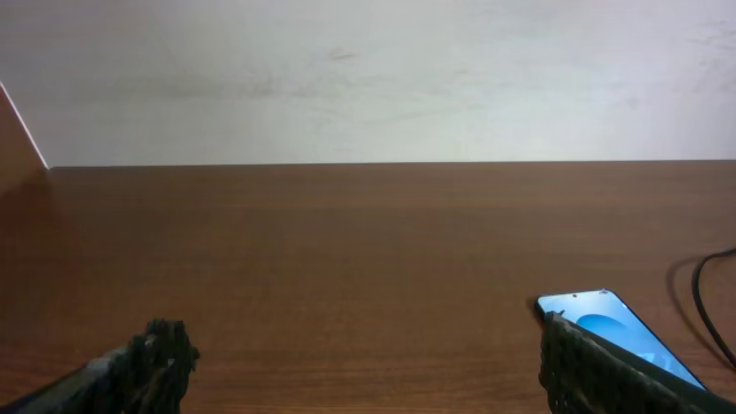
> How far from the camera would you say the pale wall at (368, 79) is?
~557 millimetres
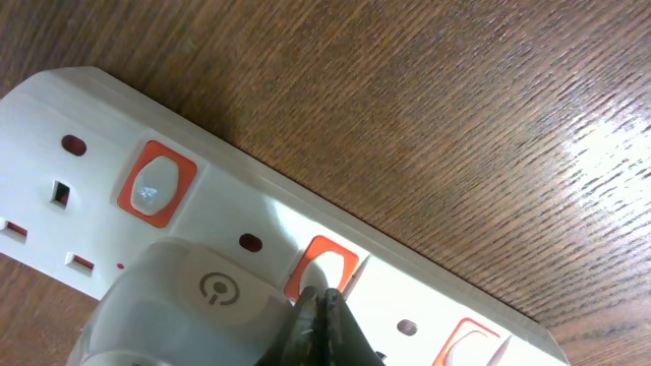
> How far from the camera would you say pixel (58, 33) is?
~104 millimetres
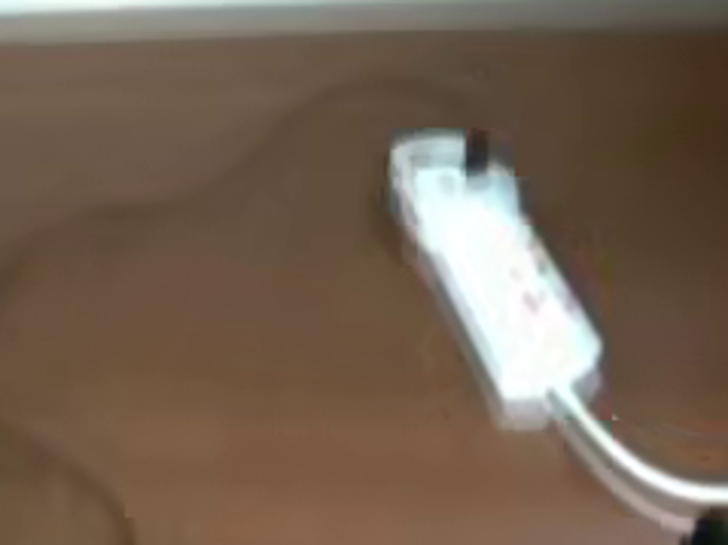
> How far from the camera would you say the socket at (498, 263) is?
~636 millimetres
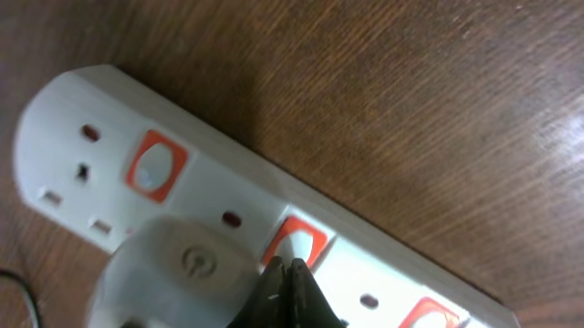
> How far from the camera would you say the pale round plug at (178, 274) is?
~76 millimetres
